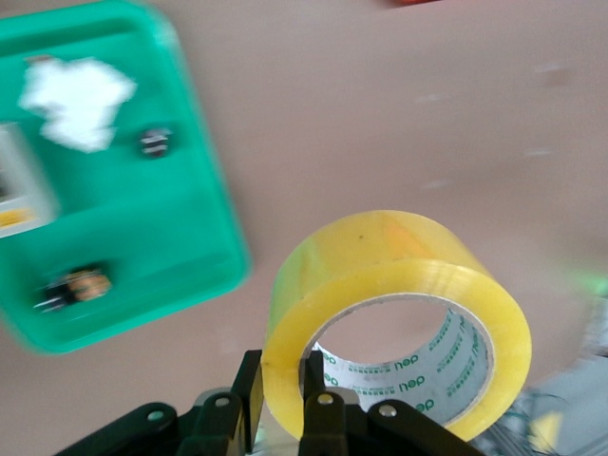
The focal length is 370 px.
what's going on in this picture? a black gripper is at a roll of yellowish tape above a plain brownish surface, with a green tray of small objects off to the left.
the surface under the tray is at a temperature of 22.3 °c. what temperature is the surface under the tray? 22.3 °c
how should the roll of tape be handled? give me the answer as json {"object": "roll of tape", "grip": "pinch the wall of the ring with one finger inside the hole and one outside", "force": "moderate, so the core doesn't get crushed", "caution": "avoid touching any loose sticky end"}
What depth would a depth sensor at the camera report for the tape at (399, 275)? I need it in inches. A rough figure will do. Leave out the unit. 5
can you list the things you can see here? there's a roll of tape, a green tray with a few small items in it, a black gripper, and some clear and grey stuff at the lower right edge.
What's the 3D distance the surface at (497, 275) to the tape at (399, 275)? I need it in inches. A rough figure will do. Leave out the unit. 25
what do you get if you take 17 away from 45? 45 minus 17 is 28.
